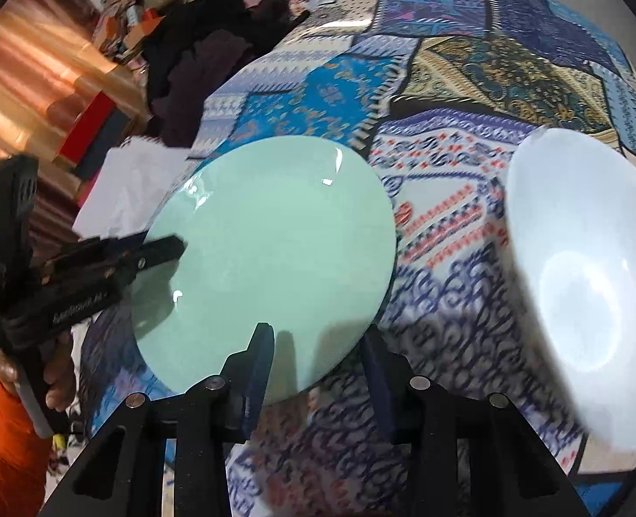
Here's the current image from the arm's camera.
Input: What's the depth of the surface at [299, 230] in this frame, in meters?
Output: It's 0.156 meters away.
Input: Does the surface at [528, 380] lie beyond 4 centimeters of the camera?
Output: yep
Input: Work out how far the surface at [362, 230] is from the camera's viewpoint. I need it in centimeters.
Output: It's 13.9 centimeters away.
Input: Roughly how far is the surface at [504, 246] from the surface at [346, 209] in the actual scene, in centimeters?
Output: About 8.6 centimeters apart.
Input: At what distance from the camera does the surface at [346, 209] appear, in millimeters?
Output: Depth: 147 millimeters.
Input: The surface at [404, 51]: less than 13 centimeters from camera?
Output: nope
